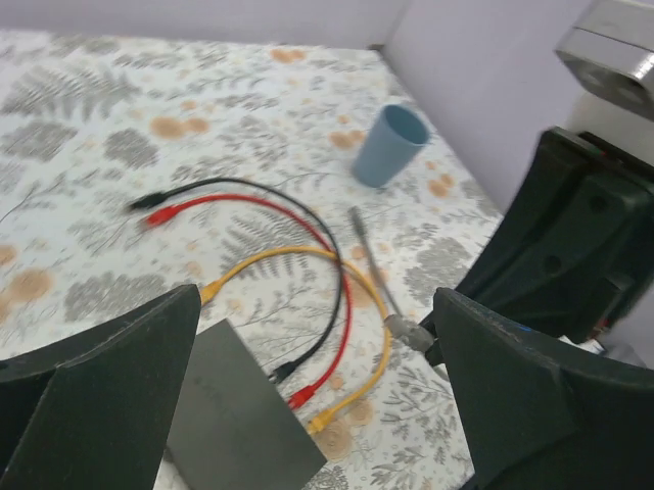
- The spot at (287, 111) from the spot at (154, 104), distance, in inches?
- 7.7 in.
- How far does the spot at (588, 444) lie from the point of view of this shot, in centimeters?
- 6.5 cm.
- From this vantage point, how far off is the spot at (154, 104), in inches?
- 20.5 in.
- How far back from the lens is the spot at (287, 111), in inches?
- 24.5 in.
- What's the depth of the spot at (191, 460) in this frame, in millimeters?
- 309 mm.
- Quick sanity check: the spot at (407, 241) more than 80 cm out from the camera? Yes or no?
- No.
